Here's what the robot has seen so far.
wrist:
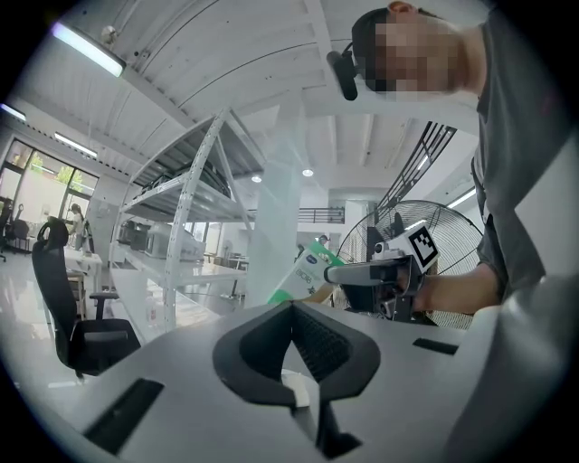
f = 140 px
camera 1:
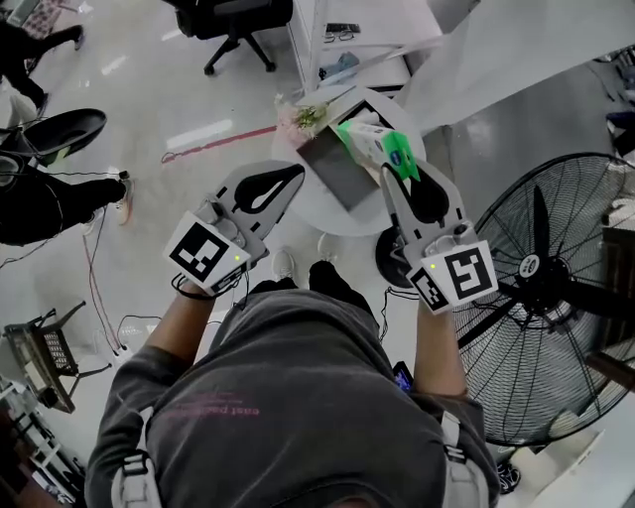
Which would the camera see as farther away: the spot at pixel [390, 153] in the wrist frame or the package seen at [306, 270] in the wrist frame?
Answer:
the spot at pixel [390, 153] in the wrist frame
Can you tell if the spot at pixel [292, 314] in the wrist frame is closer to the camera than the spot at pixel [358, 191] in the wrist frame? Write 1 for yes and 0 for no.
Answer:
1
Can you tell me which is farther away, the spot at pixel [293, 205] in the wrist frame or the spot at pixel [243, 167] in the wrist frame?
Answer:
the spot at pixel [243, 167] in the wrist frame
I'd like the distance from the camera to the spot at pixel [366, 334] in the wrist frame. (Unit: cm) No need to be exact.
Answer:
5cm
